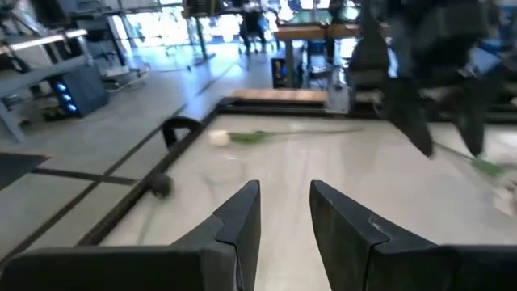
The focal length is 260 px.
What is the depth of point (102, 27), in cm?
343.7
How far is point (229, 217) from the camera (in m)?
0.07
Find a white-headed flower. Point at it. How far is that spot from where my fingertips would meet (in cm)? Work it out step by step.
Where the fingertips would meet: at (285, 193), depth ≈ 11.0 cm
White-headed flower: at (222, 137), depth ≈ 54.7 cm
Forward = object depth - fingertip depth = 54.7 - 11.0 = 43.7 cm
Right of the fingertips ≈ -9.1 cm
Down from the fingertips ≈ -4.0 cm
Straight-line distance = √(forward² + right² + down²) = √(43.7² + (-9.1)² + (-4.0)²) = 44.8 cm
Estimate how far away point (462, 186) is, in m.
0.40
